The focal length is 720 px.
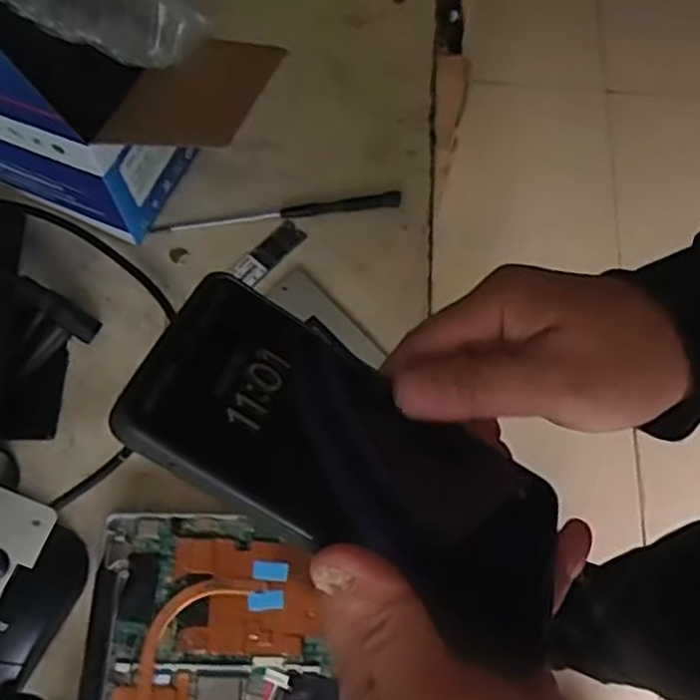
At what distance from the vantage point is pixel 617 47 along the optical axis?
1.49 m

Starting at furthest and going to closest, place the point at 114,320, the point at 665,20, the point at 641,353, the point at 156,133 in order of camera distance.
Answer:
the point at 665,20, the point at 114,320, the point at 156,133, the point at 641,353

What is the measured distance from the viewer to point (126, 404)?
0.21 metres

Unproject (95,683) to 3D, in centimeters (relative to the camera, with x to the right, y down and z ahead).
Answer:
(-14.6, 19.1, 41.1)

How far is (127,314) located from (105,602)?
191 mm

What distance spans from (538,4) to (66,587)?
5.223 feet

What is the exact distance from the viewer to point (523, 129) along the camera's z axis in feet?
5.21

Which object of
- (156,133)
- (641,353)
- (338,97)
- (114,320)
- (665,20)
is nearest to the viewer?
(641,353)

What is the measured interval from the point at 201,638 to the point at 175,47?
345 millimetres

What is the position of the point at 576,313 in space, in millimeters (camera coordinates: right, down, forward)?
(78, -13, 248)

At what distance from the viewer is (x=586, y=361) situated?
24.3cm

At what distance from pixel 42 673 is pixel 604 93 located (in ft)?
5.06

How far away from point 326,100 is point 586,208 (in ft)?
3.98

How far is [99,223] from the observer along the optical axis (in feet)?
1.69

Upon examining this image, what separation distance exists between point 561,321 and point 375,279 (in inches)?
11.25

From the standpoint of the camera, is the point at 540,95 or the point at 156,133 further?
the point at 540,95

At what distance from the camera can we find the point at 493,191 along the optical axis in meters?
1.63

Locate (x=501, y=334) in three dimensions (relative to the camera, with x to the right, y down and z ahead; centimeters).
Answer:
(5.5, -0.6, 26.2)

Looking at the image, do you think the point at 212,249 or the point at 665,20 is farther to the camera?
the point at 665,20

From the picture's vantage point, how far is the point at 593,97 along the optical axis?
5.098 feet

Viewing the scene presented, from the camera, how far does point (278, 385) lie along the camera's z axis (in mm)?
244

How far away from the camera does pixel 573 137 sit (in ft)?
5.23
